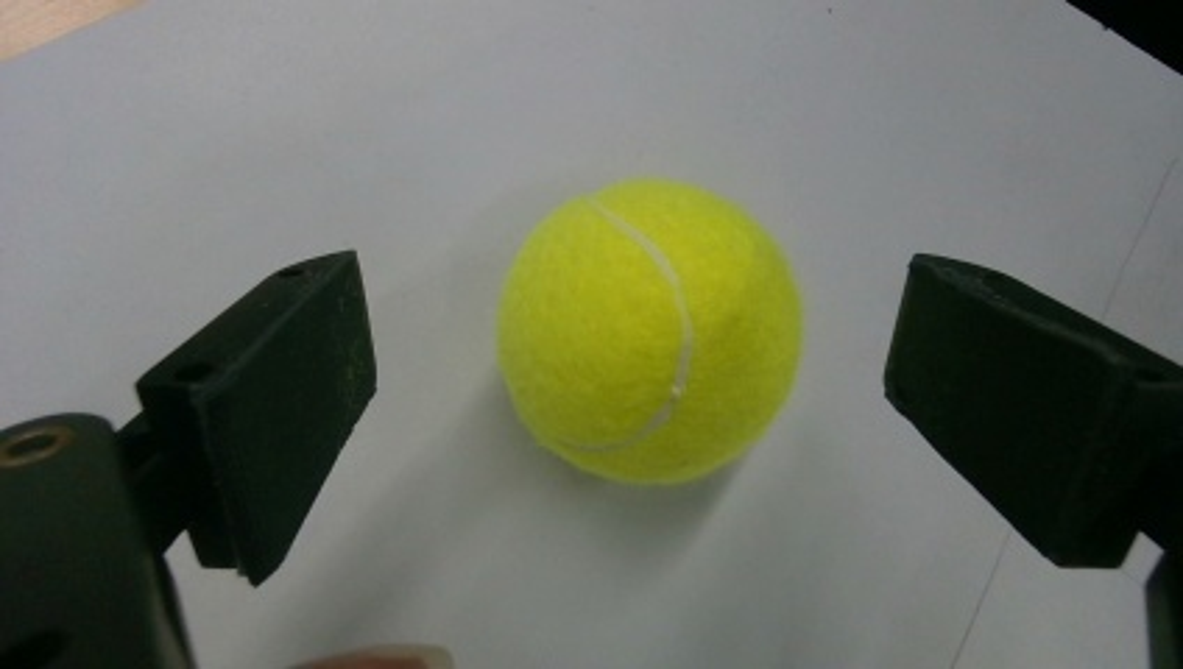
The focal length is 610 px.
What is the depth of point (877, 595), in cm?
15.5
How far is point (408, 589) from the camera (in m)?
0.13
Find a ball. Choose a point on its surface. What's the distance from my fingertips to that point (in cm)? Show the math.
Where the fingertips would meet: at (618, 308), depth ≈ 10.8 cm
Ball: at (648, 330), depth ≈ 10.5 cm
Ahead = object depth - fingertip depth = 10.5 - 10.8 = -0.3 cm
Right of the fingertips ≈ 0.5 cm
Down from the fingertips ≈ 0.4 cm
Distance = sqrt(ahead^2 + right^2 + down^2) = sqrt((-0.3)^2 + 0.5^2 + 0.4^2) = 0.7 cm
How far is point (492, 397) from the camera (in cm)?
15.6
